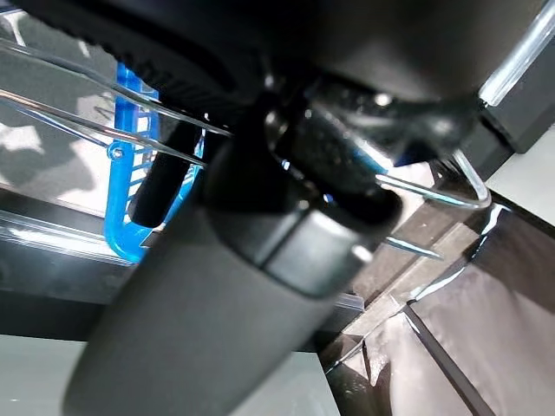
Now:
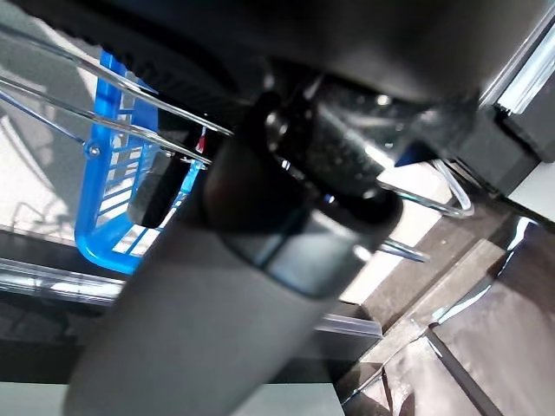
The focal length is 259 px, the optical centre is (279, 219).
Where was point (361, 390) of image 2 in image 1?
[342, 361]
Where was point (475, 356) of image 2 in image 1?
[447, 329]
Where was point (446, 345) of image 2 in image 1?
[421, 319]
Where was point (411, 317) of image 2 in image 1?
[391, 293]
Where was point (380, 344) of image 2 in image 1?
[361, 318]
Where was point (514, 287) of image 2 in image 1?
[485, 268]
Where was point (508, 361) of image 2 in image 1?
[476, 334]
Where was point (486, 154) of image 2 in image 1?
[465, 142]
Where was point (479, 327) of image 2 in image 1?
[452, 303]
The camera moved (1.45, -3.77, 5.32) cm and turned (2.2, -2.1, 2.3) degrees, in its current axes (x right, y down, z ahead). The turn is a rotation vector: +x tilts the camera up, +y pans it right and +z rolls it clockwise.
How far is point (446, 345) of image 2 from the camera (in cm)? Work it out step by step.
In image 1: (421, 319)
Lens distortion: small
Corrected for the turn = (421, 319) rotated by (-2.2, 2.1, -2.3) degrees = (440, 327)
Parallax in y = 327 − 345 = -18 px
Pixels from centre = 327 − 219 = 108 px
Depth = (focal length × move down − pixels from centre × move ahead) / parallax = (259 × (-3.77) − 108 × 5.32) / (-18) = (-976.43 − 574.56) / (-18) = -1550.99 / (-18) = 86.2 cm
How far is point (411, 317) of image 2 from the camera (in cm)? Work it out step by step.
In image 1: (391, 293)
Lens distortion: small
Corrected for the turn = (391, 293) rotated by (-2.2, 2.1, -2.3) degrees = (407, 300)
Parallax in y = 300 − 317 = -17 px
Pixels from centre = 300 − 219 = 81 px
Depth = (focal length × move down − pixels from centre × move ahead) / parallax = (259 × (-3.77) − 81 × 5.32) / (-17) = (-976.43 − 430.92) / (-17) = -1407.35 / (-17) = 82.8 cm
